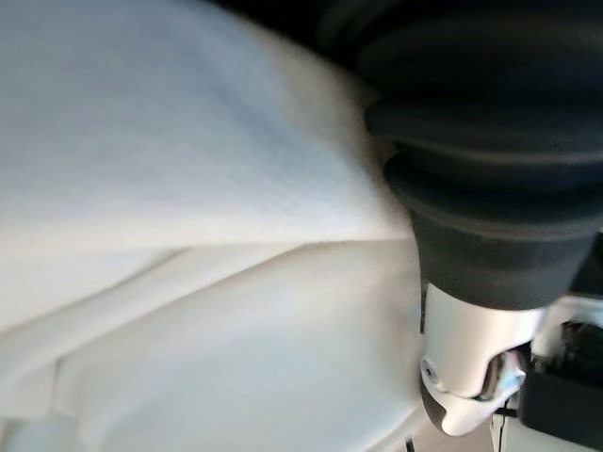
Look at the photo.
Q1. What's the depth to the spot at pixel (x=395, y=128) (centimetres)? No need to be exact.
A1. 6cm

Q2. How far off is the spot at pixel (x=196, y=237) from whoever took this picture (centimetres)? No need to be exact.
A2. 6cm

Q3. What depth does the camera see the spot at pixel (x=222, y=18) at (centimetres)? No need to be exact.
A3. 6cm

Q4. i need the depth for the spot at pixel (x=515, y=50)
[centimetres] No need to be exact.
A4. 8cm

